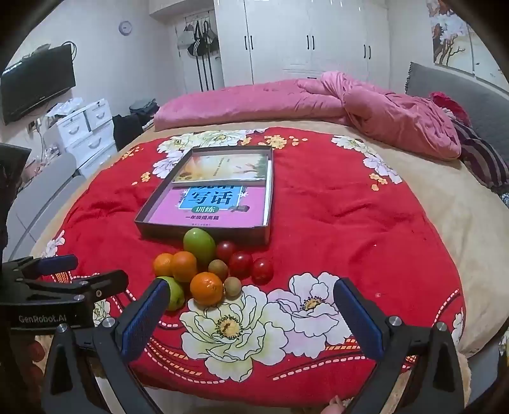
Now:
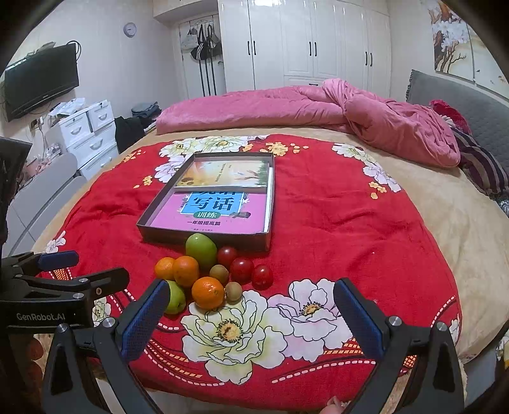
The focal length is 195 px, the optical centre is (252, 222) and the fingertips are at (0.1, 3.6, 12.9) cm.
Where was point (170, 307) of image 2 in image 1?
[169, 305]
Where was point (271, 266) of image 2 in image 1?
[271, 260]
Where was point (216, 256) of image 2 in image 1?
[215, 250]
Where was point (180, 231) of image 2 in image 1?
[178, 226]
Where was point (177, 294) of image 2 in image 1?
[175, 290]
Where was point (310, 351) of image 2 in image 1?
[312, 347]
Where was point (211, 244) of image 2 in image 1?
[209, 239]
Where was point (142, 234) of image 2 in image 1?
[141, 231]
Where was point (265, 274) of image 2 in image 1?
[265, 268]
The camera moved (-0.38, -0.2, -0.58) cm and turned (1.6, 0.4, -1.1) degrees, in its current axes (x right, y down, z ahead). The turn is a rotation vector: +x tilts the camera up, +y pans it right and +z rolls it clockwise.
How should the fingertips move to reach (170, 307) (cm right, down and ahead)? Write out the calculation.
Same point in image 1: (169, 305)
Lens distortion: too large to triangulate
Depth ~ 21.2 cm
Right of the camera ~ -10.3 cm
Down from the camera ~ 10.6 cm
Offset = (right, down, depth) - fingertips = (-10.3, 10.6, 21.2) - (0.1, 3.6, 12.9) = (-10.4, 7.0, 8.3) cm
Would the fingertips close on that exact spot? no
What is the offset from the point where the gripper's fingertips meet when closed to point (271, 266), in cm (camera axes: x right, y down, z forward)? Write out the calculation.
Same point in image 1: (271, 260)
Lens distortion: small
Without the rotation = (271, 260) rotated by (-1.6, -0.4, 1.1) degrees = (269, 266)
Shift in x = 269 - 271 = -2 px, too small to triangulate
Depth ~ 26.6 cm
Right of the camera = (x - centre x) * depth / focal length = (271 - 252) * 26.6 / 195 = 2.6 cm
Down from the camera = (y - centre y) * depth / focal length = (266 - 222) * 26.6 / 195 = 6.0 cm
Offset = (right, down, depth) - fingertips = (2.6, 6.0, 26.6) - (0.1, 3.6, 12.9) = (2.5, 2.4, 13.7) cm
Would the fingertips close on that exact spot? no
